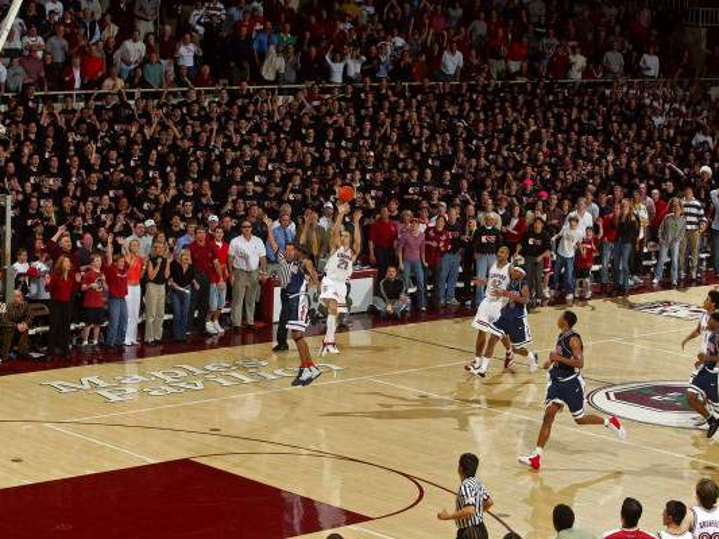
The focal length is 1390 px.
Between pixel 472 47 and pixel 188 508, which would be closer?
pixel 188 508

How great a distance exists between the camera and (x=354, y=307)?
25.9m

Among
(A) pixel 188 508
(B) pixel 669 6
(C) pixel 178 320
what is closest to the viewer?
(A) pixel 188 508

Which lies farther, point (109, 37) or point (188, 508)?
point (109, 37)

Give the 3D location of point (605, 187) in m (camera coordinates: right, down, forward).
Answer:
(5.54, -1.84, 31.32)

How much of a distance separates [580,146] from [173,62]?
32.4ft

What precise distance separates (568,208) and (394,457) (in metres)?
12.5

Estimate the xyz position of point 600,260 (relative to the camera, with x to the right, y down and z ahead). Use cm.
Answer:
(526, -19, 3027)

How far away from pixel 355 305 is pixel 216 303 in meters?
3.16

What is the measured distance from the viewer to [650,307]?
27.4m

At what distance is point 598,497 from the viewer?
51.4 feet

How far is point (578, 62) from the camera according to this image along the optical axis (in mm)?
35980

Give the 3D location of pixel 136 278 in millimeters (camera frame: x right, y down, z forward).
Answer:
(-3597, 142, 22381)

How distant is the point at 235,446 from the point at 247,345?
5727 millimetres

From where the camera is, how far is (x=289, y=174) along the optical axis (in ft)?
88.1

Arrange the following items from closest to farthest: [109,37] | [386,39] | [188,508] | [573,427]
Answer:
[188,508] < [573,427] < [109,37] < [386,39]

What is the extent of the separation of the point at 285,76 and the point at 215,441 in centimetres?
1432

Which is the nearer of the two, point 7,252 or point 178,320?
point 7,252

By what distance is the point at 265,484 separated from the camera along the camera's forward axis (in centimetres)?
1589

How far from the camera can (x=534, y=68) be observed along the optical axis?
35377 millimetres

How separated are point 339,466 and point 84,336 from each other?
22.8 feet

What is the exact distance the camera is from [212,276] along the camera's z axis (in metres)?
23.6

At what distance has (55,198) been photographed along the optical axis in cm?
2315
